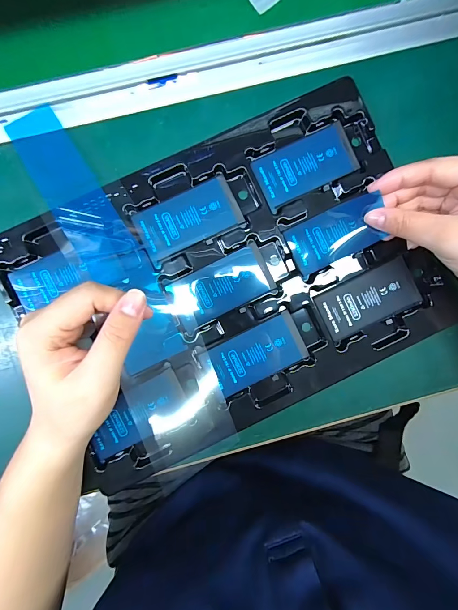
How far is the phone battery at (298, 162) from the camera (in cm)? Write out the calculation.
Endpoints: (260, 187), (350, 144)
Physical span ~ 8.4 cm
Span in pixels = sqrt((350 - 260)**2 + (187 - 144)**2) = 100 px
Focal length ~ 320 px
Depth = focal length * physical span / span in pixels = 320 * 8.4 / 100 = 26.9 cm
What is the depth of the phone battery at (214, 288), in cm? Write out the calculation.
Endpoints: (173, 312), (266, 265)
Physical span ~ 8.8 cm
Span in pixels = sqrt((266 - 173)**2 + (312 - 265)**2) = 104 px
Depth = focal length * physical span / span in pixels = 320 * 8.8 / 104 = 27.1 cm
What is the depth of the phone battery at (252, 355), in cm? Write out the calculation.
Endpoints: (216, 375), (299, 333)
Physical span ~ 7.8 cm
Span in pixels = sqrt((299 - 216)**2 + (375 - 333)**2) = 93 px
Depth = focal length * physical span / span in pixels = 320 * 7.8 / 93 = 26.8 cm
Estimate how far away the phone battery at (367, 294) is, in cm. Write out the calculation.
Endpoints: (323, 321), (413, 279)
Physical span ~ 8.5 cm
Span in pixels = sqrt((413 - 323)**2 + (321 - 279)**2) = 99 px
Depth = focal length * physical span / span in pixels = 320 * 8.5 / 99 = 27.5 cm
